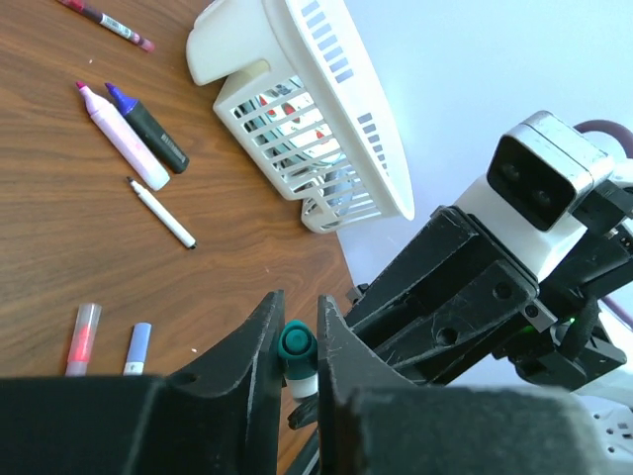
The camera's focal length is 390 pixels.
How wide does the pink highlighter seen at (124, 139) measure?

Roughly 0.9 inches.

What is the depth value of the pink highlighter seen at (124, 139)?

Roughly 12.8 inches.

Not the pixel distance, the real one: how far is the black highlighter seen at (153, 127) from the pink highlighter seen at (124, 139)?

Roughly 1.6 inches.

